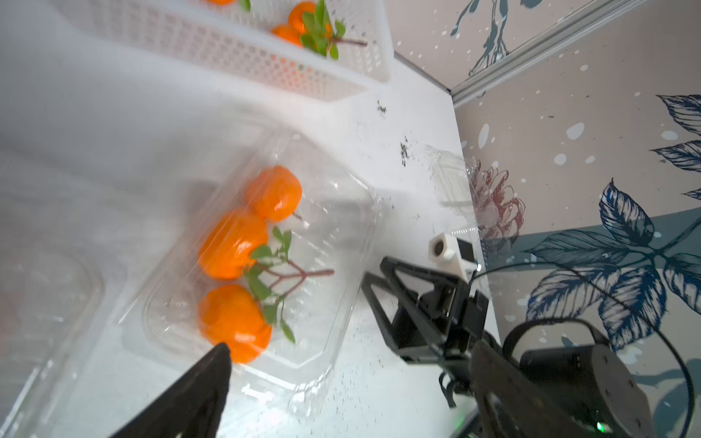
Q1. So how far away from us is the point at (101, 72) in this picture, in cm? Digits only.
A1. 21.6

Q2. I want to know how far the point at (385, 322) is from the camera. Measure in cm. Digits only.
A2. 26.2

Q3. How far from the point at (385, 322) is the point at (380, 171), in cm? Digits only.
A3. 25.5

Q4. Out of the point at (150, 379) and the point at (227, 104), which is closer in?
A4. point at (150, 379)

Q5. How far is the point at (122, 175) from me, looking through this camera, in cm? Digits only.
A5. 21.2

